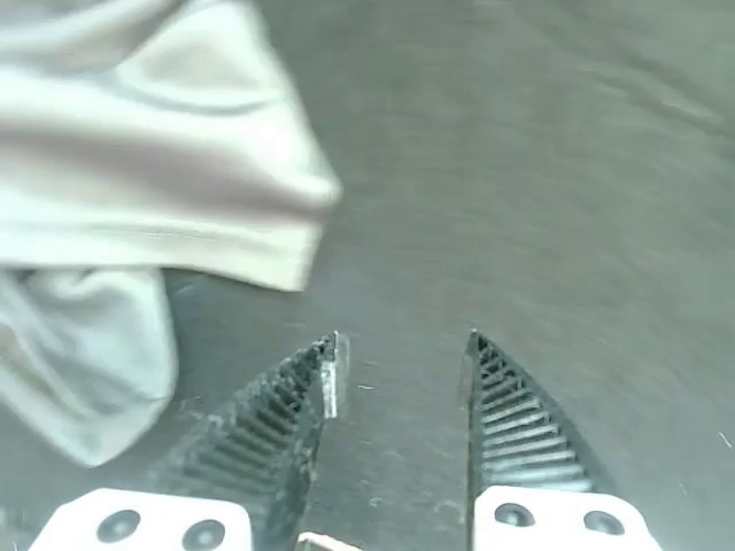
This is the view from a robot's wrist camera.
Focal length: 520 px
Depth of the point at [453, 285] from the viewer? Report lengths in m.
0.183 m
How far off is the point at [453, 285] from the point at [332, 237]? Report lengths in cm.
4.6 cm
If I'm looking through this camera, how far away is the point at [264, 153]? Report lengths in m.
0.166 m
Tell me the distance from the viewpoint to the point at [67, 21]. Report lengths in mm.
158 mm
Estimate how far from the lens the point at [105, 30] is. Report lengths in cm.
15.9 cm
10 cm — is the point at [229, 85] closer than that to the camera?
No
